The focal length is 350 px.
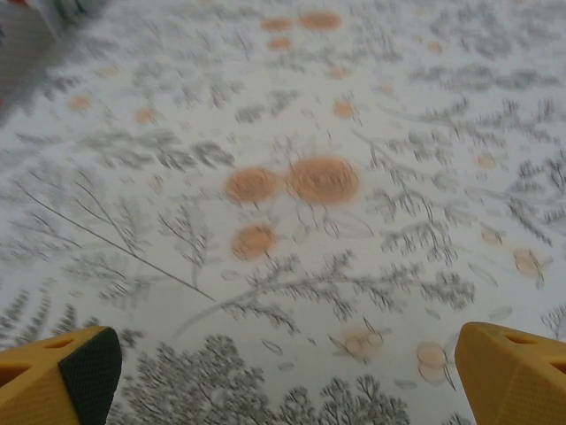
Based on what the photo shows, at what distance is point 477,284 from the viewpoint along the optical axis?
15.6cm

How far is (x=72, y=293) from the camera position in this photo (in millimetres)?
163

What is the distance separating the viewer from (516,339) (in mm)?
79

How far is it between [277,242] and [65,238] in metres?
0.11

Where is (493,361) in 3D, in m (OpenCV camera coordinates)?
(0.049, 0.034, 0.078)

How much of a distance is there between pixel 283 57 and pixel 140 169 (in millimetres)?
153

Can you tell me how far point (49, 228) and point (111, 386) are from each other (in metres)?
0.13

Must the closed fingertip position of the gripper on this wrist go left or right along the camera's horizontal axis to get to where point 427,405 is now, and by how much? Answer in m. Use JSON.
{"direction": "right", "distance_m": 0.053}

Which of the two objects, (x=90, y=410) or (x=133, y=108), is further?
(x=133, y=108)

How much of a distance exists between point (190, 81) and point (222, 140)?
7.8 centimetres

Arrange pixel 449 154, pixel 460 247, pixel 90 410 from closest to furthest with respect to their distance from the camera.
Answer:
1. pixel 90 410
2. pixel 460 247
3. pixel 449 154

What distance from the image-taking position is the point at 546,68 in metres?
0.26

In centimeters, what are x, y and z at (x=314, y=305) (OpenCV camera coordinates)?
(1.6, 4.1, 15.4)

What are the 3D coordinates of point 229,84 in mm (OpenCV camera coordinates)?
(-38, -98, 266)

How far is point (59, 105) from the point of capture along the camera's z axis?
25.9 cm

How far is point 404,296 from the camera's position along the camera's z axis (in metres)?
0.15

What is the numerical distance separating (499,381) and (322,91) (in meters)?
0.22

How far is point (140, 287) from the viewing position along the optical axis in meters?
0.16

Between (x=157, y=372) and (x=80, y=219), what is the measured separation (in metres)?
0.10

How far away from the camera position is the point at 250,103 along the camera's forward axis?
0.25 m

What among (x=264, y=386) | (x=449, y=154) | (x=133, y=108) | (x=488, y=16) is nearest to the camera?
(x=264, y=386)

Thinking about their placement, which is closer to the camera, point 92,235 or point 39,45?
point 92,235

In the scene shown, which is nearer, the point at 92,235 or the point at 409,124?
the point at 92,235

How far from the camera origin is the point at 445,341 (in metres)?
0.14

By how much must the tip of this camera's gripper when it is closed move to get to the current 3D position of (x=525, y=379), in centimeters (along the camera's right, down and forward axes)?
(4.7, -0.2, -2.5)

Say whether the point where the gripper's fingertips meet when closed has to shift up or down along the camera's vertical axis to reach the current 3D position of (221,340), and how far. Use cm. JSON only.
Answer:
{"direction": "down", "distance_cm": 1.9}

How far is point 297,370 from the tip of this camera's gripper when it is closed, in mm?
52
